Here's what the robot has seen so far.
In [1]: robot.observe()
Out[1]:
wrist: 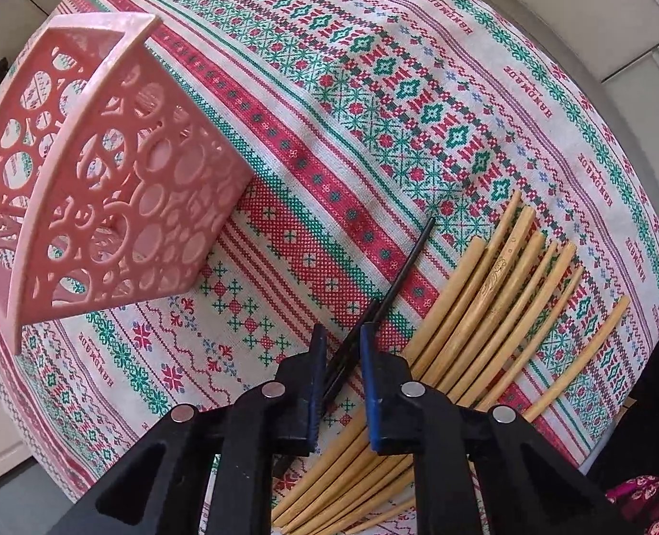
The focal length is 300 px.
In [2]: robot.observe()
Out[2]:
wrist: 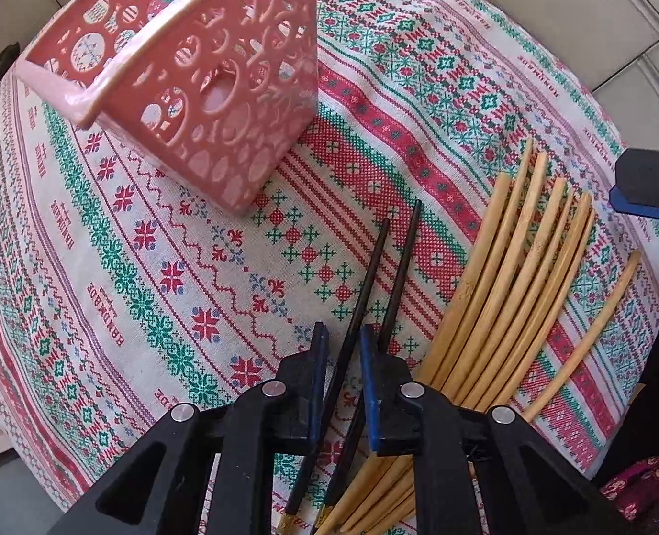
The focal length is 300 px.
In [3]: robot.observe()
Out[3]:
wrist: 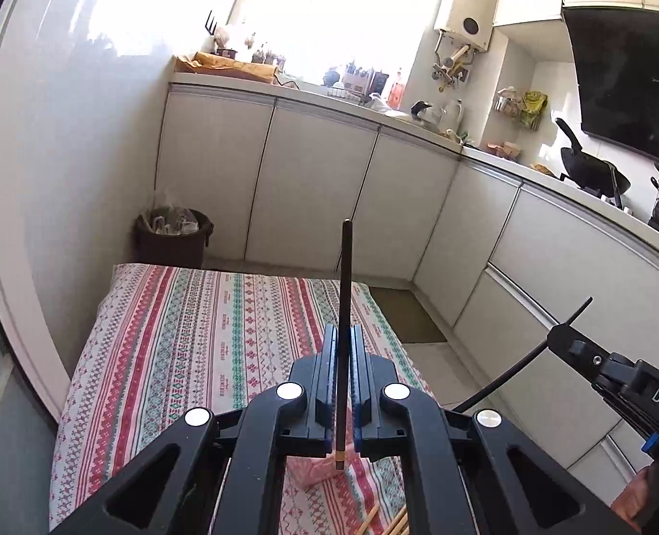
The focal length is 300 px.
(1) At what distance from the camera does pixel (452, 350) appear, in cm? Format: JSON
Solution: {"estimate_cm": 110.6}
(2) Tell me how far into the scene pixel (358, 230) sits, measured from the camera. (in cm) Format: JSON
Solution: {"estimate_cm": 120.5}
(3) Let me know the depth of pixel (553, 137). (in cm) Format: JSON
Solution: {"estimate_cm": 109.7}
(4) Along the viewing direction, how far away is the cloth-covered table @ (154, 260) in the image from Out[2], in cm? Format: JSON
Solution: {"estimate_cm": 11.9}
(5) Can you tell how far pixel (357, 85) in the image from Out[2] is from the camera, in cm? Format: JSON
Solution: {"estimate_cm": 12.6}
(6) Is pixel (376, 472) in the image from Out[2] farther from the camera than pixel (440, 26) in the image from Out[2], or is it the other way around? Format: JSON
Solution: {"estimate": "pixel (440, 26) in the image from Out[2]"}
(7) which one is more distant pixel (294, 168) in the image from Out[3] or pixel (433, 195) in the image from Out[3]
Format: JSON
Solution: {"estimate": "pixel (433, 195) in the image from Out[3]"}
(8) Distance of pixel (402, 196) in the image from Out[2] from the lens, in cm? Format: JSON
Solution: {"estimate_cm": 12.4}
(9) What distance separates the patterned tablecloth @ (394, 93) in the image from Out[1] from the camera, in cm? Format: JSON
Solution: {"estimate_cm": 14.6}
